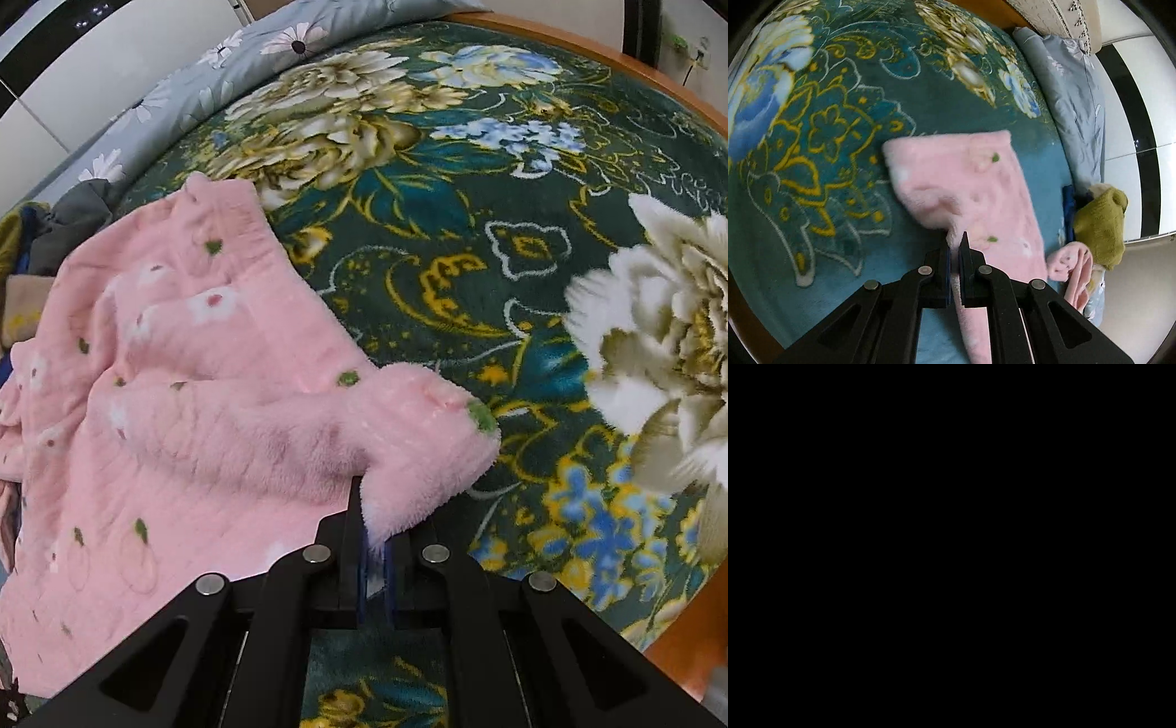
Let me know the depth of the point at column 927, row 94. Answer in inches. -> 6.8
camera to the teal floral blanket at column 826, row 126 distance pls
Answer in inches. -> 3.9
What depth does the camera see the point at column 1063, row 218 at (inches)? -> 15.2
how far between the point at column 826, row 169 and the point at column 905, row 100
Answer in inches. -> 4.0
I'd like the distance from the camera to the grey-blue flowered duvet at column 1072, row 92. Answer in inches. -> 20.4
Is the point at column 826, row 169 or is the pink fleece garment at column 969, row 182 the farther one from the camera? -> pink fleece garment at column 969, row 182
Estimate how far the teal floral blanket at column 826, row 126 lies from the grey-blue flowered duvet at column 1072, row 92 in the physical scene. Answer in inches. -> 33.2
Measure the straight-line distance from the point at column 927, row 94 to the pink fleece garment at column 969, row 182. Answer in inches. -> 4.3
